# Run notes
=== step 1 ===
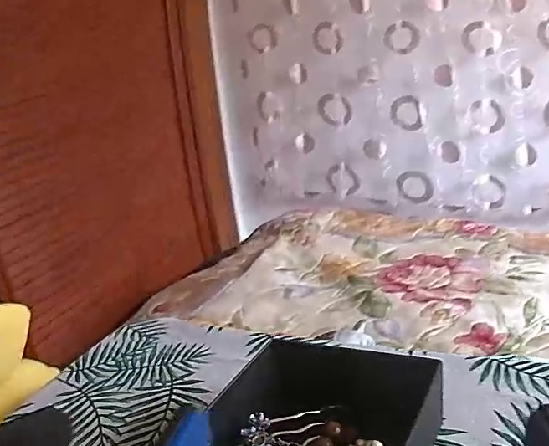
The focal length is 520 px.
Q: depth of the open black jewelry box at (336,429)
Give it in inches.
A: 12 in
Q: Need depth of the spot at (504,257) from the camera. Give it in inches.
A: 48 in
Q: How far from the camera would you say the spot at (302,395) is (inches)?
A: 14 in
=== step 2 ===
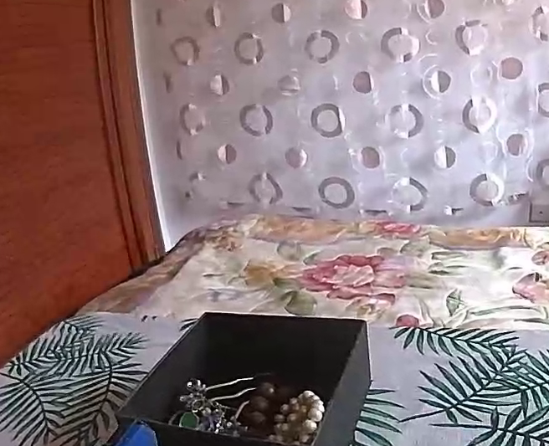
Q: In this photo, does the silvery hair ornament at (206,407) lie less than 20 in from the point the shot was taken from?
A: yes
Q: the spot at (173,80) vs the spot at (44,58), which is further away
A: the spot at (173,80)
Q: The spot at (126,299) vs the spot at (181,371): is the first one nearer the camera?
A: no
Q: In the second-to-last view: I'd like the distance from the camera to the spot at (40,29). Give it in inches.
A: 39 in
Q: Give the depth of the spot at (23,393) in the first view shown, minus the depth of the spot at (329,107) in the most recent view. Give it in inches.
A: -59 in
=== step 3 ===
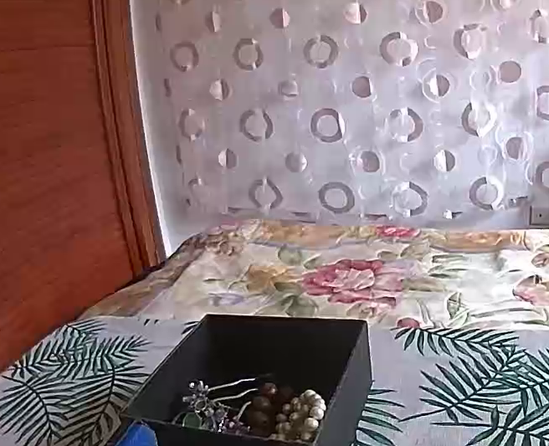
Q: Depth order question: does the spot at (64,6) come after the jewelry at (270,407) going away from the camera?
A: yes
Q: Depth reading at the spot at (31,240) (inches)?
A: 45 in
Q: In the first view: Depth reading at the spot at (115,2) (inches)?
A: 46 in
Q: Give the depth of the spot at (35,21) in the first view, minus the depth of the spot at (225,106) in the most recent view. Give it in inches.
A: -54 in
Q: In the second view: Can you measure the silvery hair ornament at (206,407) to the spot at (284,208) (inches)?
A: 81 in
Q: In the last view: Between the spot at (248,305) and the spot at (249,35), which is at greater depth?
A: the spot at (249,35)
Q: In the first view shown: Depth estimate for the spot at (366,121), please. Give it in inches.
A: 86 in
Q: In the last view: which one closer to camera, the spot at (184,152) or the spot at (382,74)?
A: the spot at (382,74)
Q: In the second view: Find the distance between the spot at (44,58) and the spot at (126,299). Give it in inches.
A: 25 in
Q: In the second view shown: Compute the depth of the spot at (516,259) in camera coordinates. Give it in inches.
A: 47 in
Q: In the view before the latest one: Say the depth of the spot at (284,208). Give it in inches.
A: 94 in
